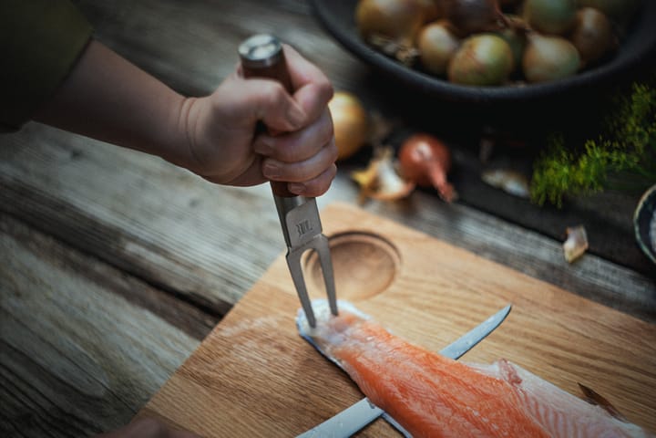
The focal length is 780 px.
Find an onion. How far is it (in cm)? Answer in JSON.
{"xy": [427, 163], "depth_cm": 76.6}
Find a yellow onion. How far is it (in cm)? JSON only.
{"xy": [348, 123], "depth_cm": 78.5}
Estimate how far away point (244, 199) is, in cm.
79.6
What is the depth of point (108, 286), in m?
0.725
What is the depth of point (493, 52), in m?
0.733
